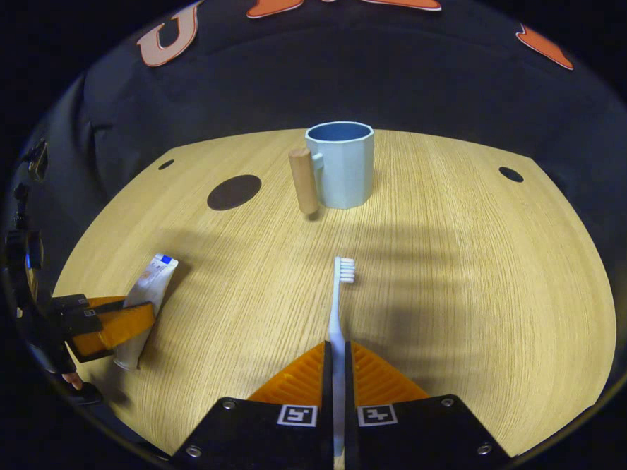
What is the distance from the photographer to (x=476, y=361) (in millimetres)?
126

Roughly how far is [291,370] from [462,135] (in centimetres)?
56.0

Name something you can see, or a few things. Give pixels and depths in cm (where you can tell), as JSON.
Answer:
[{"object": "toothbrush", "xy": [338, 320]}, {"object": "cup", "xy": [343, 165], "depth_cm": 23.1}]

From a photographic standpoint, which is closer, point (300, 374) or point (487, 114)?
point (300, 374)

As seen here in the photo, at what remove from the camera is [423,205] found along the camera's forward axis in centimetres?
26.5

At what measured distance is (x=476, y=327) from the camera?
0.149 m

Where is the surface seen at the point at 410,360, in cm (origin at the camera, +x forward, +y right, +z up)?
(14.5, 7.7, -11.5)

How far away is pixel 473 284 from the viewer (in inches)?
7.08

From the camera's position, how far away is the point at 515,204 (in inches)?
9.65

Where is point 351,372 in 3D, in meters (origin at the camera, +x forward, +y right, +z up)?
(0.095, 0.018, -0.079)

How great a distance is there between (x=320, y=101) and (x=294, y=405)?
0.536 m

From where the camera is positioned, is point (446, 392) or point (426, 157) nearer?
point (446, 392)

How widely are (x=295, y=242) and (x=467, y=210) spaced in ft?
0.745

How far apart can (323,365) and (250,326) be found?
0.104m

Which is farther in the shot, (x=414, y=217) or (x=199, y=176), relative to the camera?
(x=199, y=176)

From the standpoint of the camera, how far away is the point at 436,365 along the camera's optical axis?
13.6 centimetres

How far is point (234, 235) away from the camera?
27.1cm

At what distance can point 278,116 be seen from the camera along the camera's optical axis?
0.473 meters
